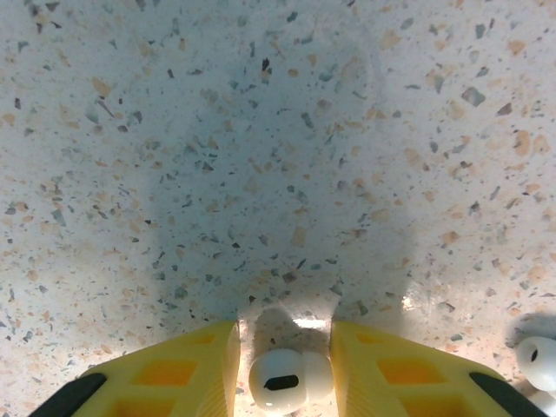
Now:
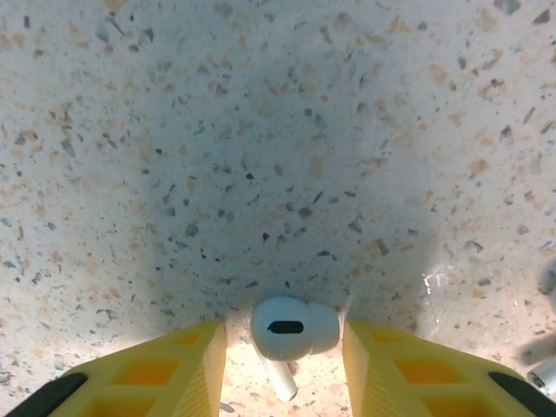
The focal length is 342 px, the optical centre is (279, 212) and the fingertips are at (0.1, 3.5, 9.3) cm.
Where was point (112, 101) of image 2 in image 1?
[102, 176]
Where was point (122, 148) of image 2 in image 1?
[112, 218]
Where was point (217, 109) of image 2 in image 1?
[204, 185]
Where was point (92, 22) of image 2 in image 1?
[82, 104]
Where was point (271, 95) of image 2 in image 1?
[255, 173]
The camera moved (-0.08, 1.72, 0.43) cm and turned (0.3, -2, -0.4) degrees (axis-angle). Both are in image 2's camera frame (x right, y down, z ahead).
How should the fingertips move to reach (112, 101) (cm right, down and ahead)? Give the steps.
Same point in image 1: (102, 176)
Lens distortion: small
With the camera's turn undone = (102, 176) rotated by (-0.3, 2, 0.4) degrees = (117, 177)
Parallax in y = 177 - 101 = 76 px
Pixels from centre = 177 - 212 = -35 px
Depth = (focal length * move down - pixels from centre * move ahead) / parallax = (342 * 1.72 - (-35) * 0.43) / 76 = (588.24 - (-15.05)) / 76 = 603.29 / 76 = 7.9 cm
Right of the camera = (x - centre x) * depth / focal length = (112 - 279) * 7.9 / 342 = -3.9 cm
Down from the camera = (y - centre y) * depth / focal length = (101 - 212) * 7.9 / 342 = -2.6 cm
From the fingertips = (right, down, depth) - fingertips = (-3.9, -2.6, 7.9) - (0.1, 3.5, 9.3) = (-4.0, -6.1, -1.4) cm
Between the fingers? no
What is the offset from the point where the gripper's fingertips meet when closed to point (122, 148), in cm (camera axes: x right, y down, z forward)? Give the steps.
Same point in image 1: (112, 218)
Lens distortion: small
With the camera's turn undone = (112, 218) rotated by (-0.3, 2, 0.4) degrees = (126, 219)
Parallax in y = 219 - 148 = 71 px
Pixels from centre = 219 - 212 = 7 px
Depth = (focal length * move down - pixels from centre * move ahead) / parallax = (342 * 1.72 - 7 * 0.43) / 71 = (588.24 - 3.01) / 71 = 585.23 / 71 = 8.2 cm
Right of the camera = (x - centre x) * depth / focal length = (122 - 279) * 8.2 / 342 = -3.8 cm
Down from the camera = (y - centre y) * depth / focal length = (148 - 212) * 8.2 / 342 = -1.5 cm
From the fingertips = (right, down, depth) - fingertips = (-3.8, -1.5, 8.2) - (0.1, 3.5, 9.3) = (-3.9, -5.0, -1.1) cm
Between the fingers? no
